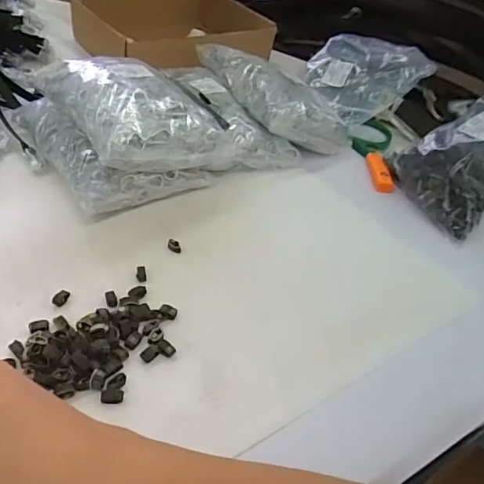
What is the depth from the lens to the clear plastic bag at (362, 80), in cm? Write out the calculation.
Edges: (344, 125), (423, 53)
Physical span across the line of sight ~ 18.6 cm
Apparent span = sqrt((423 - 344)**2 + (125 - 53)**2) = 107 px
Focal length ~ 470 px
Depth = focal length * physical span / apparent span = 470 * 18.6 / 107 = 81.7 cm
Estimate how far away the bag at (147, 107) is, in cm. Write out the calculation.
Edges: (36, 76), (232, 161)
Physical span across the line of sight ~ 28.1 cm
Apparent span = sqrt((232 - 36)**2 + (161 - 76)**2) = 214 px
Depth = focal length * physical span / apparent span = 470 * 28.1 / 214 = 61.7 cm
